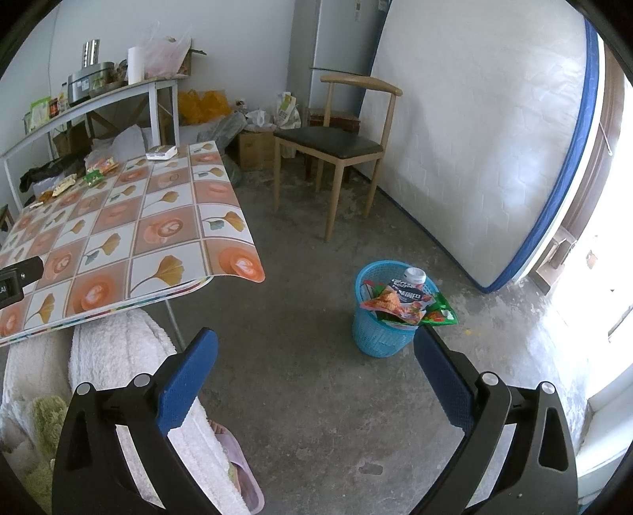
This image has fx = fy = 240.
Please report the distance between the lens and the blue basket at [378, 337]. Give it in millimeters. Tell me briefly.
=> The depth of the blue basket at [378, 337] is 609 millimeters.
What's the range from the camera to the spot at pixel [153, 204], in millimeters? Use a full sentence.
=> The spot at pixel [153, 204] appears at a camera distance of 344 millimeters.
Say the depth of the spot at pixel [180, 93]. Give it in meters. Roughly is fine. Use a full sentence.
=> The spot at pixel [180, 93] appears at a camera distance of 1.34 meters.
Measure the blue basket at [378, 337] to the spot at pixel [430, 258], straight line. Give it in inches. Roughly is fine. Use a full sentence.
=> Taking depth into account, the blue basket at [378, 337] and the spot at pixel [430, 258] are 26 inches apart.
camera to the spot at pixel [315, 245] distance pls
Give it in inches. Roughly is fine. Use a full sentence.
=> Relative to the camera, the spot at pixel [315, 245] sits at a depth of 42 inches.
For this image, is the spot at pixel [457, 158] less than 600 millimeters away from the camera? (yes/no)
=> No
